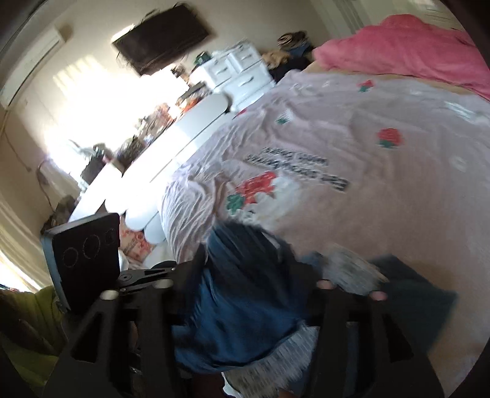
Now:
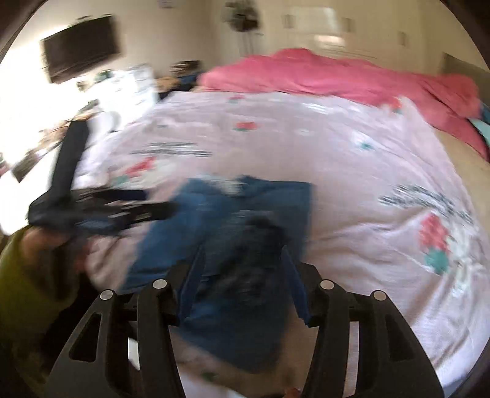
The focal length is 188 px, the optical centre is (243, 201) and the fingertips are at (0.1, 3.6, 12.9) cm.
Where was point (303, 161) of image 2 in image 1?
[463, 227]
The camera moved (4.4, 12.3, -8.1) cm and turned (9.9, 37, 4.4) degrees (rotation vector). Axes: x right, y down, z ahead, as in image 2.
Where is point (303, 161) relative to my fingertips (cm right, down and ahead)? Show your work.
Same point in image 1: (463, 227)
Lens distortion: noticeable, but triangulation still works here
Without the rotation = (463, 227) rotated by (-9.9, -37, -4.4) degrees = (289, 239)
Parallax in y = 239 − 161 = 78 px
Pixels from centre = 239 − 201 = 38 px
Depth = (focal length × move down − pixels from centre × move ahead) ÷ parallax = (188 × 12.3 − 38 × (-8.1)) ÷ 78 = (2312.4 − (-307.8)) ÷ 78 = 2620.2 ÷ 78 = 33.6 cm
Right of the camera ≈ 11.4 cm
Down from the camera ≈ -7.6 cm
From the fingertips = (right, down, depth) − fingertips = (11.4, -7.6, 33.6) − (0.1, 3.6, 12.9) = (11.3, -11.2, 20.7) cm
If I closed now, would that point be between the fingertips? no
